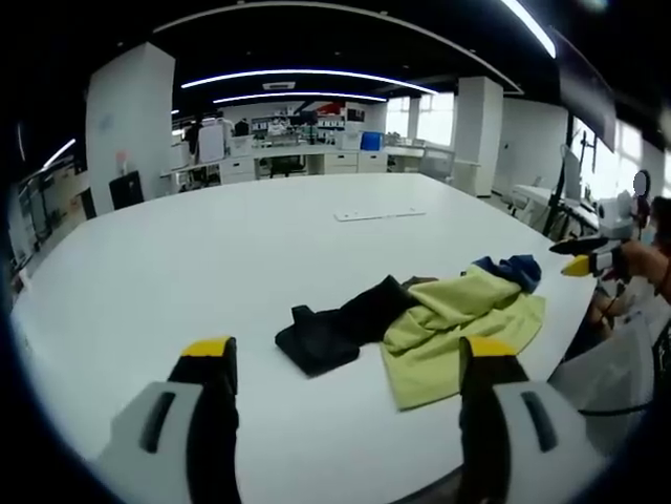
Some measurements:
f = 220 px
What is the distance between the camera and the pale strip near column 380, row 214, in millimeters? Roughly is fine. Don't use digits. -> six hundred fifty-five millimetres
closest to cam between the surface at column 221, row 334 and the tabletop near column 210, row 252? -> the surface at column 221, row 334
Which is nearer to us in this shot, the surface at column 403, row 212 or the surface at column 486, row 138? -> the surface at column 403, row 212
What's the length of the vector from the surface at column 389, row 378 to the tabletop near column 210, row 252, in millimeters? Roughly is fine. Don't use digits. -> four hundred forty-four millimetres
